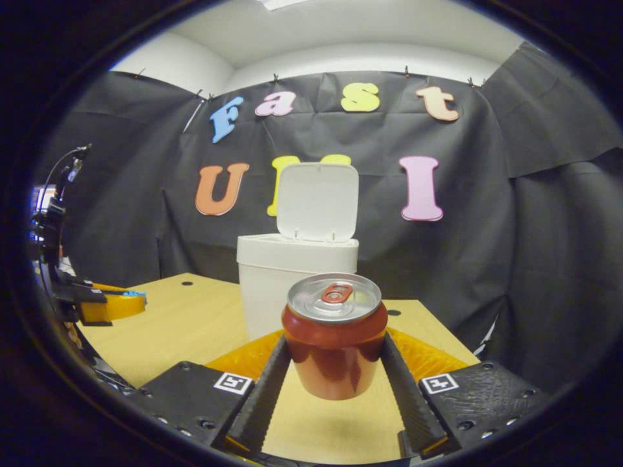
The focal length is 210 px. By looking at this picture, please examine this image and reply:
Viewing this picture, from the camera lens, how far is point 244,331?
1.648ft

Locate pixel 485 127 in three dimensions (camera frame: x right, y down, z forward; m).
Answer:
(0.781, -0.592, 0.576)

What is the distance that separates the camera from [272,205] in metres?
0.90

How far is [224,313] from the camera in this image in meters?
0.60

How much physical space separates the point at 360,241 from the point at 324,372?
711 mm

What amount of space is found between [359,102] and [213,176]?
852 mm

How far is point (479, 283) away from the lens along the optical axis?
0.61 m

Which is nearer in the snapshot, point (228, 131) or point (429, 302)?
point (429, 302)

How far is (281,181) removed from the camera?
0.50m

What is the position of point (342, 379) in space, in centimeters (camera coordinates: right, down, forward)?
(1.6, 10.5, 9.9)

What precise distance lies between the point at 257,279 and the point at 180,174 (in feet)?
3.56

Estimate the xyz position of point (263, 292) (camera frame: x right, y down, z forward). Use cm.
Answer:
(-8.2, 10.9, 32.2)

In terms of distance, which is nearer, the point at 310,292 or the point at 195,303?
the point at 310,292

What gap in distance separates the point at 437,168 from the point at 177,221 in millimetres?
1296

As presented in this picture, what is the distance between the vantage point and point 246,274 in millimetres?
328

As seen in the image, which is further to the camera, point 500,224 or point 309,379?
point 500,224

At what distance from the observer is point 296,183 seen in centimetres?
49.5

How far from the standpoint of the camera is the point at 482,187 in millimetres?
619

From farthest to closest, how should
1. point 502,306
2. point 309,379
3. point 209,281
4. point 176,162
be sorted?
1. point 176,162
2. point 209,281
3. point 502,306
4. point 309,379

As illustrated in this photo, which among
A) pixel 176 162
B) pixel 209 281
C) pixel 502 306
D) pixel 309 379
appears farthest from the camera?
pixel 176 162

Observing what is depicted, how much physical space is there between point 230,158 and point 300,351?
109.9cm

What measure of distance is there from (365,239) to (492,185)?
63.4 centimetres

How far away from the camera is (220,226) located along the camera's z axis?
36.89 inches
